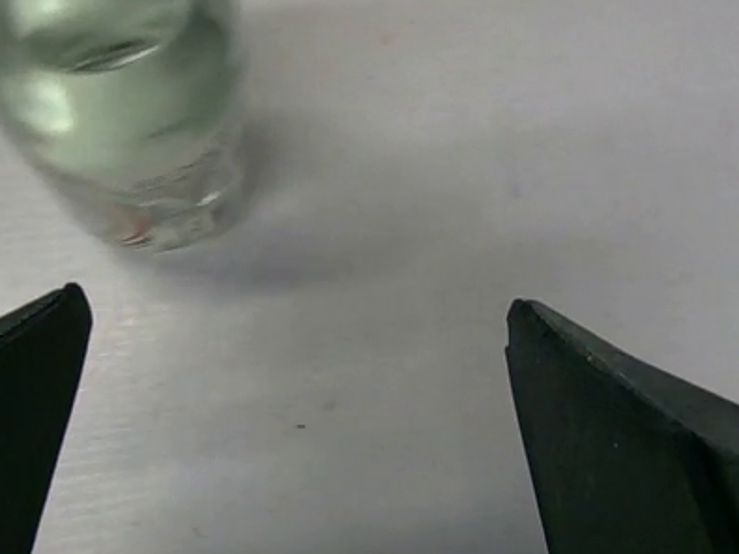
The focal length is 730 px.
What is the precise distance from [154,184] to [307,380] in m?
0.110

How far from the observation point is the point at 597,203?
289mm

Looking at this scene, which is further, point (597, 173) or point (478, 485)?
point (597, 173)

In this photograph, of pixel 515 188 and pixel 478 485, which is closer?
pixel 478 485

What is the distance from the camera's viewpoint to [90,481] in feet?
0.772

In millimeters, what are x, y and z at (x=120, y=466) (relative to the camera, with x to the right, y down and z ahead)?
(-81, 62, 238)

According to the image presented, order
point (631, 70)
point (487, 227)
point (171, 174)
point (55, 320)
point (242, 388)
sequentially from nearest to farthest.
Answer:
point (55, 320)
point (171, 174)
point (242, 388)
point (487, 227)
point (631, 70)

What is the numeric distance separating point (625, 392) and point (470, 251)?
0.179 meters

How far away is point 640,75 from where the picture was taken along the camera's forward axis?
0.306m

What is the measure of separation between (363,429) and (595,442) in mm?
156

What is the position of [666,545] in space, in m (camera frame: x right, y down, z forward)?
(0.033, 0.030, 0.085)

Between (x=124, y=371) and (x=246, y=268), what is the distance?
2.13 inches

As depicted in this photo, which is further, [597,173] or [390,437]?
[597,173]

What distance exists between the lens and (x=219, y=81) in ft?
0.469

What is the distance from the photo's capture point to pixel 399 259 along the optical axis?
0.886 ft

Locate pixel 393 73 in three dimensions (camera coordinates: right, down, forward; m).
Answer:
(0.010, -0.080, 0.286)

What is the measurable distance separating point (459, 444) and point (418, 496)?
2.3cm

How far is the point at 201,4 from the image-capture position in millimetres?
130

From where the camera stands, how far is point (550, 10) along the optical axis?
1.003 ft

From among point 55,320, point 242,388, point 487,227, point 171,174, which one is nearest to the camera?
point 55,320

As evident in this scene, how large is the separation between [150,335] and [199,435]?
0.037 meters

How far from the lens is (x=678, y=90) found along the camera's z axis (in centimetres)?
30.7

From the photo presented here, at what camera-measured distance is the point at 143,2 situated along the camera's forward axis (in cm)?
12.1
